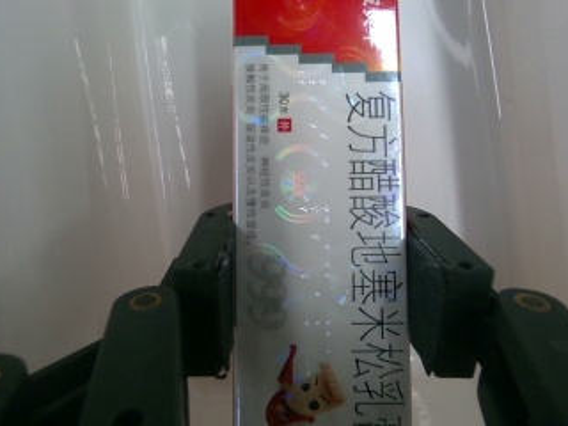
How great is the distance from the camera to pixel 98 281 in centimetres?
17.1

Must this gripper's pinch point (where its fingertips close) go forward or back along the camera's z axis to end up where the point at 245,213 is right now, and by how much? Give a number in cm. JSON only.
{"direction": "back", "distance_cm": 2.5}

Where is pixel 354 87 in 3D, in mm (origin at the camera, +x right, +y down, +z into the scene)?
(16, -28, 87)

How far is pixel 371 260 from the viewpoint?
0.085 metres

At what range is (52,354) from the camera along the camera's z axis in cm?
17.1

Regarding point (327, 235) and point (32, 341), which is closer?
point (327, 235)

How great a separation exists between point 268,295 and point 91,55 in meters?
0.148

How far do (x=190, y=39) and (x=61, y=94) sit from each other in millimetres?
63

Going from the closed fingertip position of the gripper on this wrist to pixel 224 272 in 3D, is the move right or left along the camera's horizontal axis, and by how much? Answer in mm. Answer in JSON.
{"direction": "left", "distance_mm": 20}

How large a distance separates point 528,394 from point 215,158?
0.143 meters

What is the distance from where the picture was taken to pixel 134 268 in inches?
6.74

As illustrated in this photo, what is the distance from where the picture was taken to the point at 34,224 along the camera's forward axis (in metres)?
0.170

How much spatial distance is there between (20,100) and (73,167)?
0.038m

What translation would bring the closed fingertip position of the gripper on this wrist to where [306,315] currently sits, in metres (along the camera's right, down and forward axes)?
(-0.003, 0.016, -0.028)

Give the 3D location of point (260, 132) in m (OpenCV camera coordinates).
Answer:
(-0.005, -0.018, 0.088)

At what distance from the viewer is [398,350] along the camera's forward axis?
8.3 centimetres

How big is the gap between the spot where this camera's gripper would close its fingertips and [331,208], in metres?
0.027

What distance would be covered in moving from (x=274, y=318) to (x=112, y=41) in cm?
15.0

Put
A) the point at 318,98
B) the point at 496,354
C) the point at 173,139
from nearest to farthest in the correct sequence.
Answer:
1. the point at 496,354
2. the point at 318,98
3. the point at 173,139

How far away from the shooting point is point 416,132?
0.560ft

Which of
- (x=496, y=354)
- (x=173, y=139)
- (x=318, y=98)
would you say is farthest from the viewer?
(x=173, y=139)

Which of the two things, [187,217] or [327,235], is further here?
[187,217]

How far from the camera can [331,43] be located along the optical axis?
88mm

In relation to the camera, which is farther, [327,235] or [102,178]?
[102,178]

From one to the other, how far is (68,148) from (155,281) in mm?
71

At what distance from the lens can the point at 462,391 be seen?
17.6cm

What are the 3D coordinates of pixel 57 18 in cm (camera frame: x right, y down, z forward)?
(-10.1, -8.7, 17.0)
